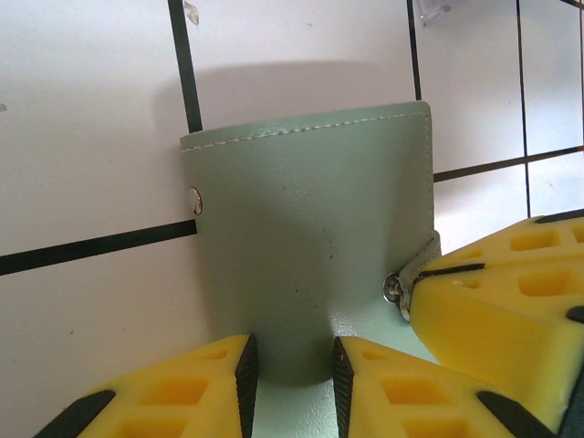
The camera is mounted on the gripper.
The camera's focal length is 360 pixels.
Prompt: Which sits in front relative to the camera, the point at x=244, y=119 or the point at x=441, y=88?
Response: The point at x=244, y=119

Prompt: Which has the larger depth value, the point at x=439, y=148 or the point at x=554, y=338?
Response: The point at x=439, y=148

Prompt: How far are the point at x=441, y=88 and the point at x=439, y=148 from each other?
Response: Approximately 27 mm

